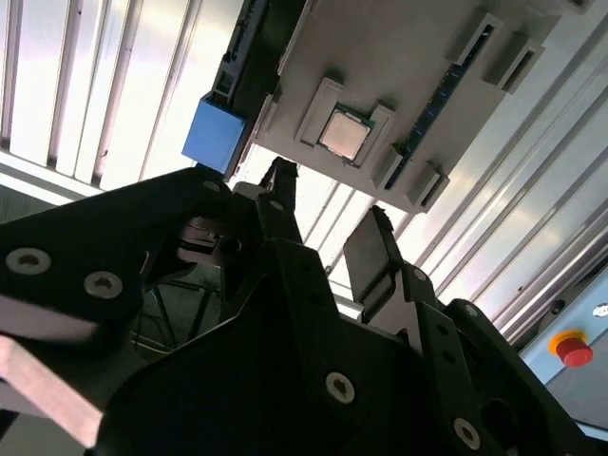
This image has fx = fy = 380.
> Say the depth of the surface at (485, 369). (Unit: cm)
Around 10.0 cm
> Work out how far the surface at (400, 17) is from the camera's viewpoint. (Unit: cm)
Around 27.1 cm
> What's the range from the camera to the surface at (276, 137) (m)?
Around 0.315 m
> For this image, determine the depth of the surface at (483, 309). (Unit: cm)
Around 41.8 cm
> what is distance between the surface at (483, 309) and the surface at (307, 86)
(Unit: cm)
Around 30.8 cm
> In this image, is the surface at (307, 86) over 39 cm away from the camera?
No
